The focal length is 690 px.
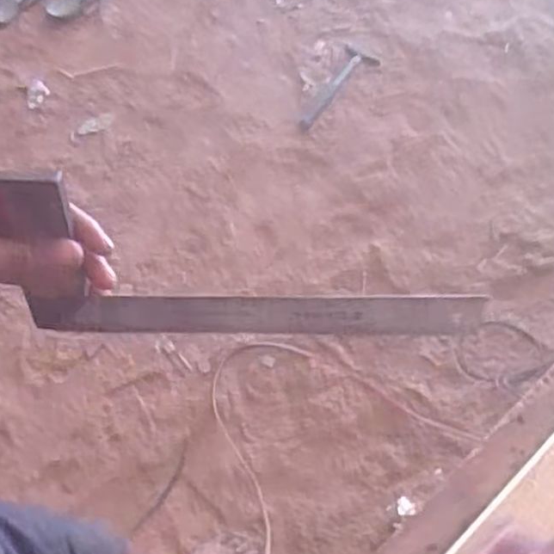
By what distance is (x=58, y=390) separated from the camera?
4.310ft

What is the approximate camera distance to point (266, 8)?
1.683 m

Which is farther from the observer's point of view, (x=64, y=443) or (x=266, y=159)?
(x=266, y=159)

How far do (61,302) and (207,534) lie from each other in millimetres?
847

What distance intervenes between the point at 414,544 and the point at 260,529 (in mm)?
785

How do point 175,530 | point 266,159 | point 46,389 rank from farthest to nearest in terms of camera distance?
point 266,159, point 46,389, point 175,530

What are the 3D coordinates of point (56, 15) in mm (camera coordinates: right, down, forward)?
(-536, -635, 1694)

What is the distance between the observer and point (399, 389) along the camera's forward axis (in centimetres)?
129.2

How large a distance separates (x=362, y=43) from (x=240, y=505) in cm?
105.7

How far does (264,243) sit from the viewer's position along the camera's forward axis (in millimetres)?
1413

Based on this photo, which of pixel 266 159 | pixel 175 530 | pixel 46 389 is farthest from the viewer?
pixel 266 159

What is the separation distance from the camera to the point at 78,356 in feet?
4.432

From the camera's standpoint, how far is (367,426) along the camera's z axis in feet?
4.135

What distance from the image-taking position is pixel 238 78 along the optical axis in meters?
1.593

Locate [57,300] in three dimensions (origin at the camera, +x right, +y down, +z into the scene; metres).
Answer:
(-0.146, 0.016, 0.455)

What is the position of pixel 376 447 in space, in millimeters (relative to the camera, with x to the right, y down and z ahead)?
(181, 310, 1241)

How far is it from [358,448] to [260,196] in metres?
0.553

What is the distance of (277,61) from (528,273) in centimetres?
73.7

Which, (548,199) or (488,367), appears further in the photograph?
(548,199)

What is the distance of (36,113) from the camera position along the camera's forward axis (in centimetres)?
157.5

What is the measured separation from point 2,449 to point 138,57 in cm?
92.0

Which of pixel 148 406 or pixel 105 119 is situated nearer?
pixel 148 406

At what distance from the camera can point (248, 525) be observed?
3.920 ft
